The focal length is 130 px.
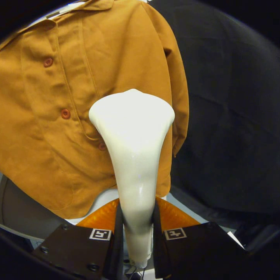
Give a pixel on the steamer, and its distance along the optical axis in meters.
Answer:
(133, 156), 0.108 meters

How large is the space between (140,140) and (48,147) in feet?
0.479

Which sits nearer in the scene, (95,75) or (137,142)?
(137,142)

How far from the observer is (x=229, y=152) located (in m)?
0.493

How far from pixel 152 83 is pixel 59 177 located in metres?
0.235

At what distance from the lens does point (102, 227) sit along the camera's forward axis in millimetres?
74

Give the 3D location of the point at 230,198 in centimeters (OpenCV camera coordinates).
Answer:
(51.4, 37.4, 50.9)

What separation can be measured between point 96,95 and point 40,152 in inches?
5.09

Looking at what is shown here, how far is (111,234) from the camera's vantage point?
61mm

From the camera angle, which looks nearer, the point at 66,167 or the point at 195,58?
the point at 66,167

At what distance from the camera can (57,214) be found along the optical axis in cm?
21.1

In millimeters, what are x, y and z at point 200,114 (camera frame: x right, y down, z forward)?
(298, -148, 564)

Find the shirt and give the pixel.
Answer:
(58, 116)

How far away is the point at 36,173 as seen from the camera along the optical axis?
0.511 feet

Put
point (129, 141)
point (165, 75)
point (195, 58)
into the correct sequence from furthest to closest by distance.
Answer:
1. point (195, 58)
2. point (165, 75)
3. point (129, 141)

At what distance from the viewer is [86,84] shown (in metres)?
0.139

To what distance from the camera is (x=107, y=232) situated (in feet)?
0.207

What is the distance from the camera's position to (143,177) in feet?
0.356

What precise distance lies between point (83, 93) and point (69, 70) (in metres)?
0.044
